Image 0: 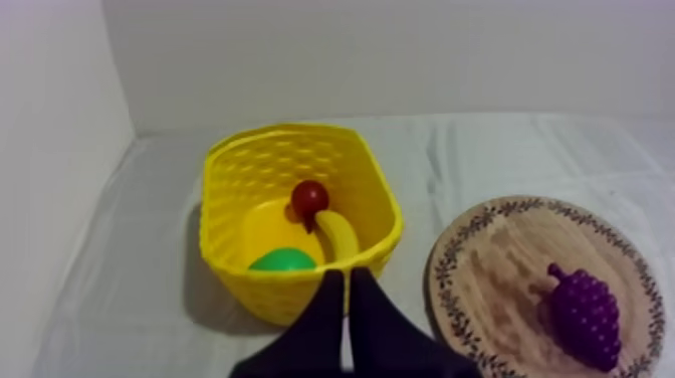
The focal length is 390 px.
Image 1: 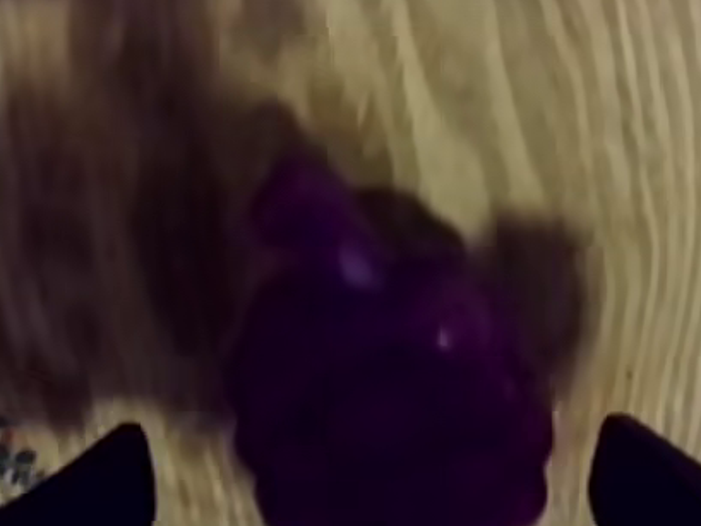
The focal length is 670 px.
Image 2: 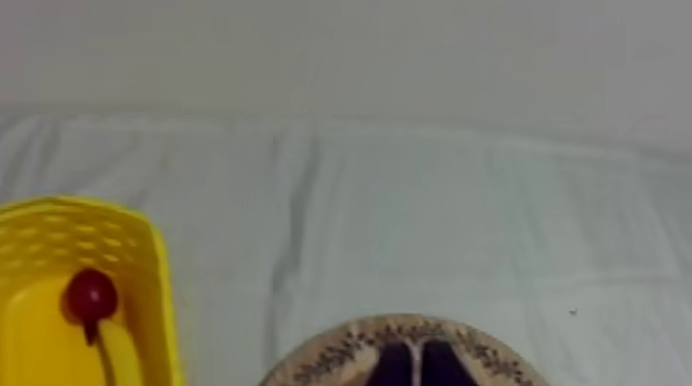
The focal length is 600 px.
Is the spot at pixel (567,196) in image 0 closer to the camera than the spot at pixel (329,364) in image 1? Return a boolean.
false
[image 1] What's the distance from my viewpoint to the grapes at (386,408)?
0.135 metres
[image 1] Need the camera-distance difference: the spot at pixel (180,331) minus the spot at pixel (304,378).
0.041 metres
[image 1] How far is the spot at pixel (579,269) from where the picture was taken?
0.171 metres
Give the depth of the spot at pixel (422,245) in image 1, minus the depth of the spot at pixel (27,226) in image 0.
-0.203 metres
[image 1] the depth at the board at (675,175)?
0.161 metres
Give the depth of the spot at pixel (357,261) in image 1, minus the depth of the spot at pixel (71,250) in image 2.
-0.370 metres
